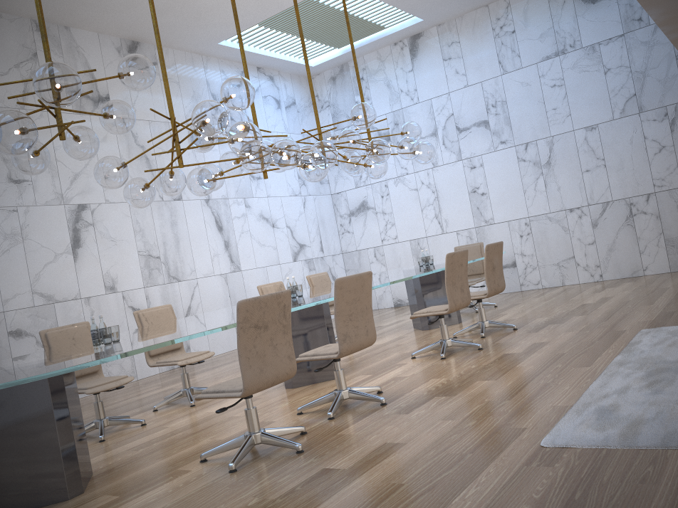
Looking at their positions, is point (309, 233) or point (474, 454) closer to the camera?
point (474, 454)

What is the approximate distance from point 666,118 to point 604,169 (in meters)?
1.14

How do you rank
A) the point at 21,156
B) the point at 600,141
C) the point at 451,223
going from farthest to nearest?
1. the point at 451,223
2. the point at 600,141
3. the point at 21,156

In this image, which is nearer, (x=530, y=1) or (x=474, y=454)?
(x=474, y=454)

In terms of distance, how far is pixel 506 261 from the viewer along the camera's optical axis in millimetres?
11146

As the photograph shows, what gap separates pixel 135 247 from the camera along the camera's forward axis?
9.08 m

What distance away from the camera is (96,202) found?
8.68m

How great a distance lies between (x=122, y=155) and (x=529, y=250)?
22.3 ft

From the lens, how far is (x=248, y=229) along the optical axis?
11.0 meters

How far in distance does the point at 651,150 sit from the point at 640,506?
28.0 feet

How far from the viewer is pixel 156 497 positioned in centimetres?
355

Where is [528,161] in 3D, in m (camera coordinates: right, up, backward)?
(3.24, 1.57, -10.73)

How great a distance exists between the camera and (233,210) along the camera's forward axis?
10785 mm

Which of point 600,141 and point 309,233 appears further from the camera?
point 309,233

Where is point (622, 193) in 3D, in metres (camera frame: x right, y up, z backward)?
(4.47, 0.96, -9.94)

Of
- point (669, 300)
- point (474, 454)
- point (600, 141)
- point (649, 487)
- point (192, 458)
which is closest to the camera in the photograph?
point (649, 487)

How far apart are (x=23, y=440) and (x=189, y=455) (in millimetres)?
1043

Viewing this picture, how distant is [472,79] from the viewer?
11.2 metres

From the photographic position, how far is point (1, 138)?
380cm

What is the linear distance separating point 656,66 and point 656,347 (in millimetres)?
6368

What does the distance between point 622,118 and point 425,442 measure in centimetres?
802

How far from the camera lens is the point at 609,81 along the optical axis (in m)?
9.88

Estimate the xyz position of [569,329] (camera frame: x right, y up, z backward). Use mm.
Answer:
(2329, -766, -6377)
